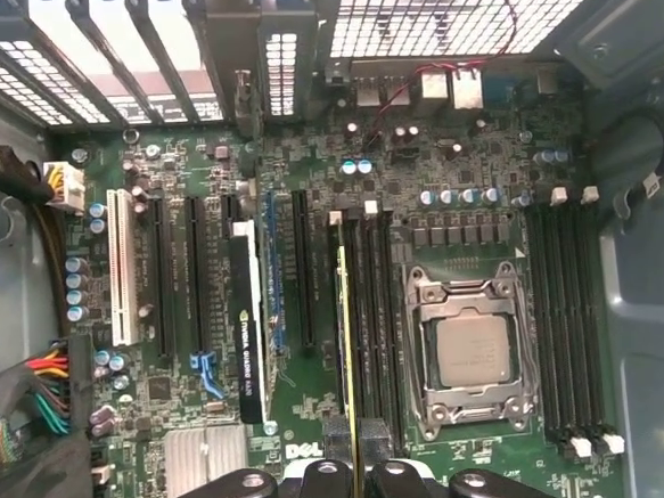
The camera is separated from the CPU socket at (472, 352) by 265 mm.
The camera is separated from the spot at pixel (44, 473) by 184 mm.
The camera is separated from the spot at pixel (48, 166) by 235 mm.
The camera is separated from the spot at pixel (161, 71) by 203 mm.
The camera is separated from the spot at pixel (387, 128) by 278 mm.
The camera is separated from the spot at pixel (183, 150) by 268 mm.
